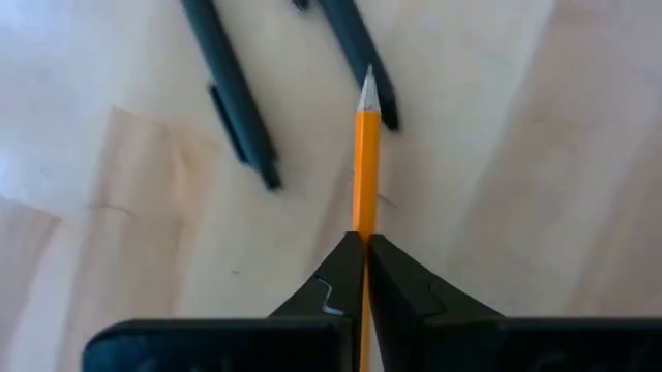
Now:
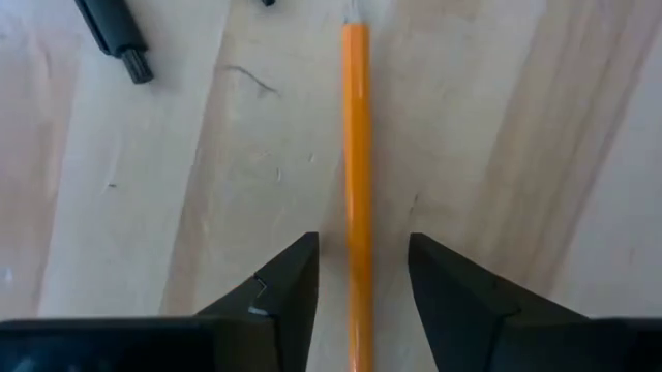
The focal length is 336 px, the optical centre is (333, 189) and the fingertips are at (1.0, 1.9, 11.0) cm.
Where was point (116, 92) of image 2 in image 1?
[246, 194]
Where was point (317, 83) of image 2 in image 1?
[428, 198]
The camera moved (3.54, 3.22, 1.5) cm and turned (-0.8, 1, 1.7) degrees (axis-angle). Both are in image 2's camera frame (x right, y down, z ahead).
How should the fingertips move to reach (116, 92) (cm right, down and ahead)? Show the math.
Match in image 1: (246, 194)
Lens distortion: small
Without the rotation = (246, 194) rotated by (0.8, -1, -1.7) degrees = (240, 192)
Shift in x = 240 - 116 = 124 px
Pixels from centre = 240 - 333 = -93 px
Depth = (focal length × move right - pixels from centre × move ahead) / shift = (336 × 3.54 - (-93) × 1.5) / 124 = (1189.44 - (-139.5)) / 124 = 1328.94 / 124 = 10.7 cm
Right of the camera = (x - centre x) × depth / focal length = (116 - 333) × 10.7 / 336 = -6.9 cm
Down from the camera = (y - centre y) × depth / focal length = (92 - 189) × 10.7 / 336 = -3.1 cm
From the fingertips = (right, down, depth) - fingertips = (-6.9, -3.1, 10.7) - (1.0, 1.9, 11.0) = (-7.9, -5.0, -0.3) cm
Between the fingers? no
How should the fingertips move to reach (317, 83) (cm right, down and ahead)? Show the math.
Match in image 1: (428, 198)
Lens distortion: small
Without the rotation = (428, 198) rotated by (0.8, -1, -1.7) degrees = (422, 191)
Shift in y = 191 - 83 = 108 px
Pixels from centre = 191 - 189 = 2 px
Depth = (focal length × move down - pixels from centre × move ahead) / shift = (336 × 3.22 - 2 × 1.5) / 108 = (1081.92 - 3) / 108 = 1078.92 / 108 = 10.0 cm
Right of the camera = (x - centre x) × depth / focal length = (317 - 333) × 10.0 / 336 = -0.5 cm
Down from the camera = (y - centre y) × depth / focal length = (83 - 189) × 10.0 / 336 = -3.2 cm
From the fingertips = (right, down, depth) - fingertips = (-0.5, -3.2, 10.0) - (1.0, 1.9, 11.0) = (-1.5, -5.1, -1.0) cm
Between the fingers? no
